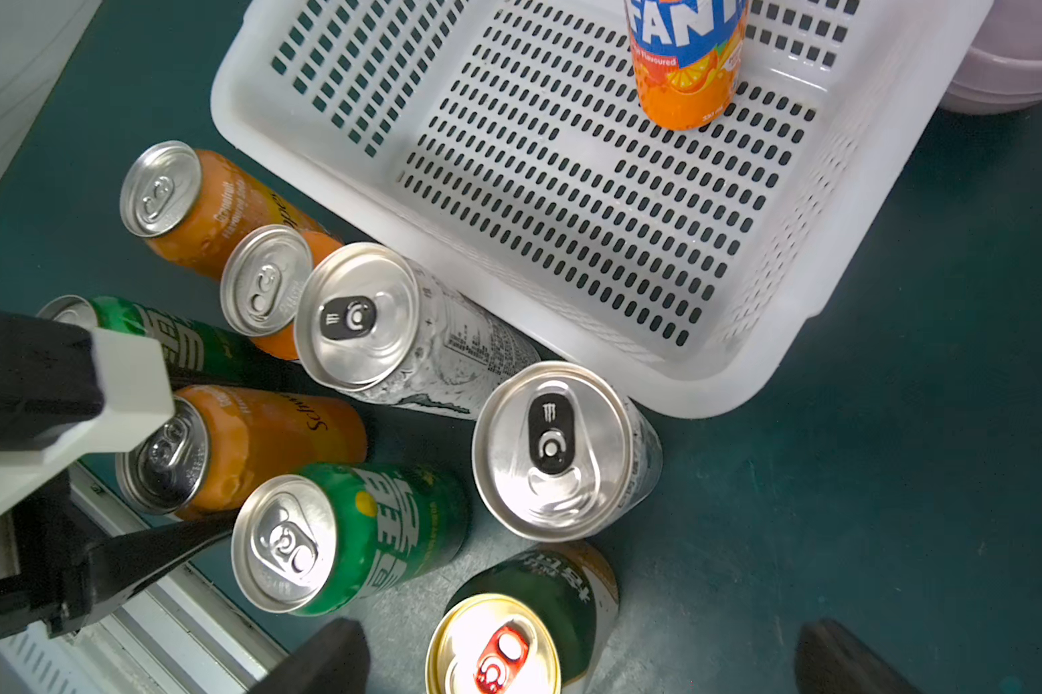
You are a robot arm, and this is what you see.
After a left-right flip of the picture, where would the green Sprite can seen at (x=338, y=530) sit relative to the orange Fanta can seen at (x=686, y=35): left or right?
right
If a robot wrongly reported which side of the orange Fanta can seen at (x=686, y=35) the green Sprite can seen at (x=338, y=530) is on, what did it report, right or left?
right
